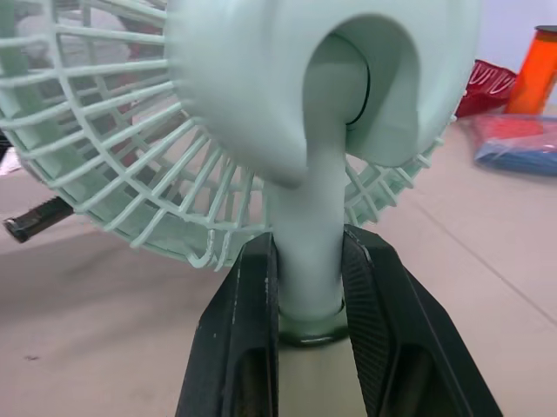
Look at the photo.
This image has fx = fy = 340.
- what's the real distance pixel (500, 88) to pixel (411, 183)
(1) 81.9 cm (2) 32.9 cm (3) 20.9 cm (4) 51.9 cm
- (4) 51.9 cm
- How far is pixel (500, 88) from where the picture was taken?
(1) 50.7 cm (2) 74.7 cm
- (1) 50.7 cm
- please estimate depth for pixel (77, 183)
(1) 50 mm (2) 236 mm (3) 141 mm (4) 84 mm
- (4) 84 mm
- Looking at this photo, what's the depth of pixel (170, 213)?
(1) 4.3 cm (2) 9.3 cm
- (2) 9.3 cm
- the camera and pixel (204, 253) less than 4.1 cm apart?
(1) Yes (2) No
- (2) No
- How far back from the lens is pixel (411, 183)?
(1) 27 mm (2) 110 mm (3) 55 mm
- (2) 110 mm
